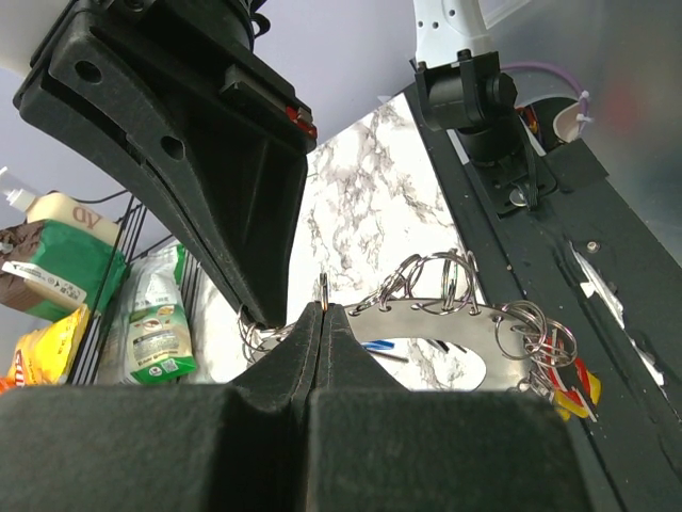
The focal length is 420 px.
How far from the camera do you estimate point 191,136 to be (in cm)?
15.3

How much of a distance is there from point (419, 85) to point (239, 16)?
292 millimetres

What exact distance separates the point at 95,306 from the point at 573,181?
2.042ft

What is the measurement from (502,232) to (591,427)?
0.704 ft

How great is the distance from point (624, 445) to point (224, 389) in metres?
0.374

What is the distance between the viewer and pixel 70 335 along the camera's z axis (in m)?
0.514

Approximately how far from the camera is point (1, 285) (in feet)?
1.789

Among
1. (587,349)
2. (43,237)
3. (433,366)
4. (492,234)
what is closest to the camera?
(587,349)

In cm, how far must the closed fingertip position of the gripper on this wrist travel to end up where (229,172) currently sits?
7.1

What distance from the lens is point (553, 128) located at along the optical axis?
0.497 m

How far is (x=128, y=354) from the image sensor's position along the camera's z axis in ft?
1.987

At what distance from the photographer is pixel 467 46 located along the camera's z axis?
0.394 m

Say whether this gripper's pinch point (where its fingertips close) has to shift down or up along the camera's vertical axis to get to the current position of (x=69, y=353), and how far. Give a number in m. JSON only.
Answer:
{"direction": "down", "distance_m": 0.094}

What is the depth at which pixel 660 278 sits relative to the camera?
0.350 metres

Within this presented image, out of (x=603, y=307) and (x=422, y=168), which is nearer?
(x=603, y=307)

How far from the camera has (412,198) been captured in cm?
56.9

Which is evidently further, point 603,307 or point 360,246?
point 360,246

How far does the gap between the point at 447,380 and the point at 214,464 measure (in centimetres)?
40.8

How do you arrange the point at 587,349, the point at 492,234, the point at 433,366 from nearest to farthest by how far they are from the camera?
1. the point at 587,349
2. the point at 433,366
3. the point at 492,234

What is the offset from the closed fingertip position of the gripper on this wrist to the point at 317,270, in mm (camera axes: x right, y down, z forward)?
(-33, -5, 457)

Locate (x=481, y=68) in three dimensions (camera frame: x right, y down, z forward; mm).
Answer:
(133, -186, 402)

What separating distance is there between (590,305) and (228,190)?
0.346 meters

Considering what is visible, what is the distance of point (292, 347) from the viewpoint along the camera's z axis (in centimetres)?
10.2

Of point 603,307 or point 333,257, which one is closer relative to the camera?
point 603,307

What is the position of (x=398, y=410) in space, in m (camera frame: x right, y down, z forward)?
(0.004, 0.012, 0.033)

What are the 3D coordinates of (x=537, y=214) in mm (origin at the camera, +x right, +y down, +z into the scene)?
(209, -50, 448)

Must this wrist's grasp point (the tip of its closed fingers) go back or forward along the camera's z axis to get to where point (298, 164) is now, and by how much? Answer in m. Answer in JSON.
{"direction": "forward", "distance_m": 0.045}
